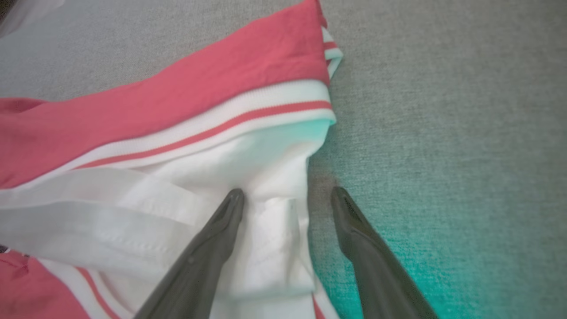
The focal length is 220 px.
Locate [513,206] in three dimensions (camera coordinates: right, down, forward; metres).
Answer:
(0.089, 0.011, 0.081)

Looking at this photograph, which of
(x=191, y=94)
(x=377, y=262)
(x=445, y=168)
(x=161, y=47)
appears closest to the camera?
(x=377, y=262)

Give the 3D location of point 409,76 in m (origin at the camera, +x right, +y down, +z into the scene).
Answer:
(0.060, -0.049, 0.103)

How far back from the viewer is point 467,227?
0.08 metres

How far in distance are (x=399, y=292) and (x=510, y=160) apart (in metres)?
0.08

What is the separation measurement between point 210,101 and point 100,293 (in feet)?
0.35

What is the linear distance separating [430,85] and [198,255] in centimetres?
12.1

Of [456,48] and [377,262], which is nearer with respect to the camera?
[377,262]

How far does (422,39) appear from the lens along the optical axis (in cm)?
10.7

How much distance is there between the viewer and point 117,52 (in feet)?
0.54

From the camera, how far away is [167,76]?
0.13 m

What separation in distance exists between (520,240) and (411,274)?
43 mm

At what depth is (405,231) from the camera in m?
0.09

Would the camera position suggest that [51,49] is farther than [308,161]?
Yes

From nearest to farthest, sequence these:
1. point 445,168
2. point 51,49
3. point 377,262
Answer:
point 377,262
point 445,168
point 51,49

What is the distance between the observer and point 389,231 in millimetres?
89

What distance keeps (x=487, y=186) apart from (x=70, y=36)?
1.145 ft

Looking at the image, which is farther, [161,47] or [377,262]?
[161,47]

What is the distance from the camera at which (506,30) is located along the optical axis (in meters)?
0.10

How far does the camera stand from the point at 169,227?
0.10m

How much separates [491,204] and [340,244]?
6.1 cm

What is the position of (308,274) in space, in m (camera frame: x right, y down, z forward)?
(0.010, 0.037, 0.084)

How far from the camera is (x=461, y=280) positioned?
0.260ft
